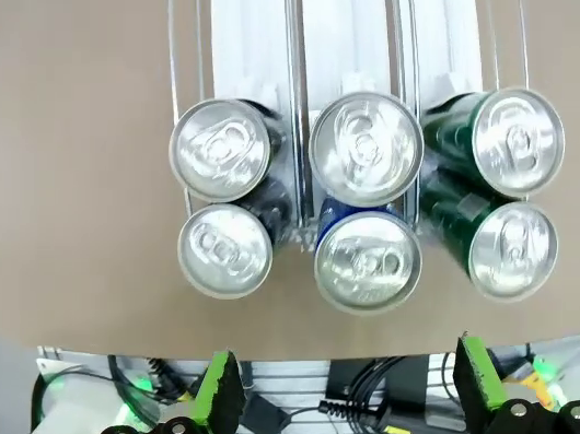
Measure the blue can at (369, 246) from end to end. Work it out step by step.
True size ≈ 5.3 cm
Edges: (362, 314), (374, 207)
Apparent size = √((374 - 362)² + (314 - 207)²) = 108 px
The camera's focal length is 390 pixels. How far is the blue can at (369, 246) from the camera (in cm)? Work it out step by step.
Depth = focal length · true size / apparent size = 390 · 5.3 / 108 = 19.1 cm
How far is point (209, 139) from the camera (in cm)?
18.6
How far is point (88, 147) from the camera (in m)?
0.309
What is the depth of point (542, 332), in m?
0.364
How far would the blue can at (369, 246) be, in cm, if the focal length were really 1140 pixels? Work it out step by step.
Depth = focal length · true size / apparent size = 1140 · 5.3 / 108 = 55.9 cm
